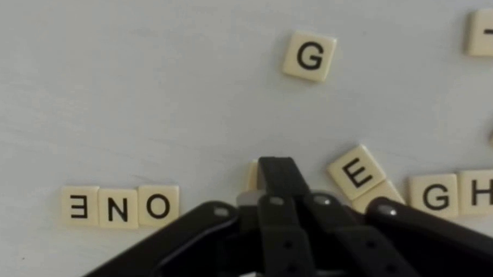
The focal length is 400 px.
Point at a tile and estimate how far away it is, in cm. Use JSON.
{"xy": [355, 171], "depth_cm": 17.5}
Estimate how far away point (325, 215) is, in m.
0.119
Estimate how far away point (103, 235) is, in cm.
19.5
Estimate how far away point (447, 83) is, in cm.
16.7
